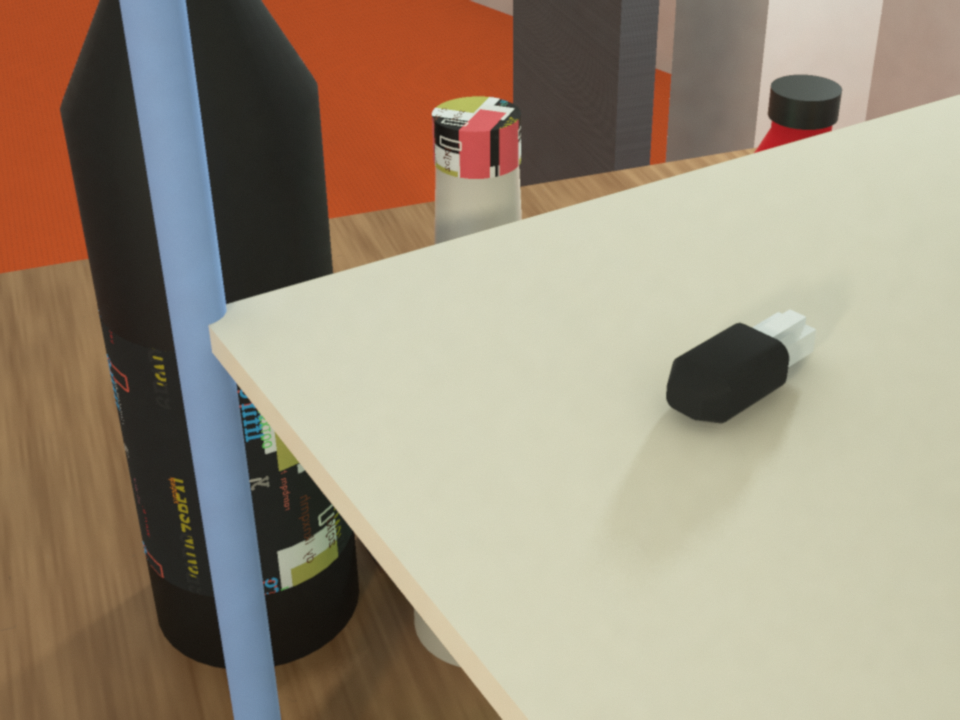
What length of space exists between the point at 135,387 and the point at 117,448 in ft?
0.679

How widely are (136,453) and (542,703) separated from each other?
305 mm

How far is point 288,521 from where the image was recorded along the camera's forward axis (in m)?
0.530

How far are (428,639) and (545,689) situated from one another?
31.9 cm

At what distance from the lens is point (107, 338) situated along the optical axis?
500 millimetres

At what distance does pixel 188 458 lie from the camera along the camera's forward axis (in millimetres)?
506

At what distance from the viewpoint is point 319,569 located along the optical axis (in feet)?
1.818

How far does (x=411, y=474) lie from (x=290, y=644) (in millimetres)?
275

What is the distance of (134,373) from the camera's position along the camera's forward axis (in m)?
0.495

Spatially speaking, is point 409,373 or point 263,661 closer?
point 409,373

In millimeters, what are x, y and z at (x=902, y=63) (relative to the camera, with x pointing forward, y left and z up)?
(2968, -913, 641)

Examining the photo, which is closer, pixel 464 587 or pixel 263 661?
pixel 464 587

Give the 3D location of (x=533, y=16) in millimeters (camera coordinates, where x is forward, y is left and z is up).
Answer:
(2021, -79, 505)

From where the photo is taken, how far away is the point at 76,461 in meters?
0.685

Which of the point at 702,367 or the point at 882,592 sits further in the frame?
the point at 702,367

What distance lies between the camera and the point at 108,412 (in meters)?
0.721

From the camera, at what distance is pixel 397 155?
10.201 ft
